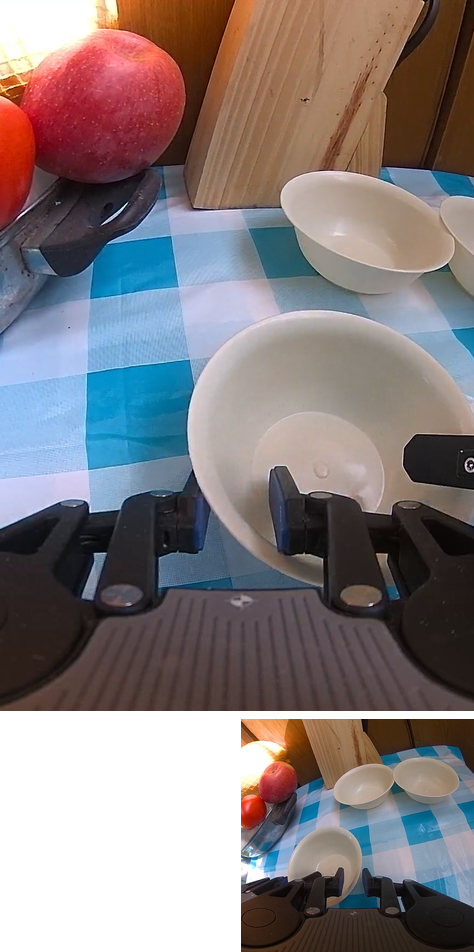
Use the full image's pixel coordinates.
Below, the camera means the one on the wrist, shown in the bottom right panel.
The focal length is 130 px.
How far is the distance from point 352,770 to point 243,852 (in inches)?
12.56

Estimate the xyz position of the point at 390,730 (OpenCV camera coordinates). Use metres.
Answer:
(0.086, -0.269, 0.256)

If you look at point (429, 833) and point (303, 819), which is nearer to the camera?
point (429, 833)

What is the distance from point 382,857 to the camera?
0.622ft

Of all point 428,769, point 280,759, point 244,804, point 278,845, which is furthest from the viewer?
point 278,845

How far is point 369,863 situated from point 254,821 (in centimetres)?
22.2

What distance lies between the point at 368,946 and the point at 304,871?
15.7cm

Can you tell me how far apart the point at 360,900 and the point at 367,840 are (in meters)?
0.093

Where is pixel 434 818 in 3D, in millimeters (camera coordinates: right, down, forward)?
(123, -27, 188)

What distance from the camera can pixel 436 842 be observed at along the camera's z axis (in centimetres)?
17.0

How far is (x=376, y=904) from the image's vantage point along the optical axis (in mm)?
159

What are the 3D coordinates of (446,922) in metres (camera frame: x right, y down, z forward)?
(0.040, 0.038, 0.040)

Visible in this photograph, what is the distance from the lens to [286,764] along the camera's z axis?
0.661 feet

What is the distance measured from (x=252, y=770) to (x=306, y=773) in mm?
187

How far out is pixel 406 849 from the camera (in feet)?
0.599

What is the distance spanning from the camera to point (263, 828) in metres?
0.229

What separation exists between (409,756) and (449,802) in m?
0.177

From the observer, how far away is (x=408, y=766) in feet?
0.706

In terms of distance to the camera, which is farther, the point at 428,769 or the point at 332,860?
the point at 428,769

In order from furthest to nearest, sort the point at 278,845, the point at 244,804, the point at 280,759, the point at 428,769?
the point at 278,845 > the point at 280,759 > the point at 428,769 > the point at 244,804

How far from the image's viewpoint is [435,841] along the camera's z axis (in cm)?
17.1

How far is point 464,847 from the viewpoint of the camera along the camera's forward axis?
0.148m
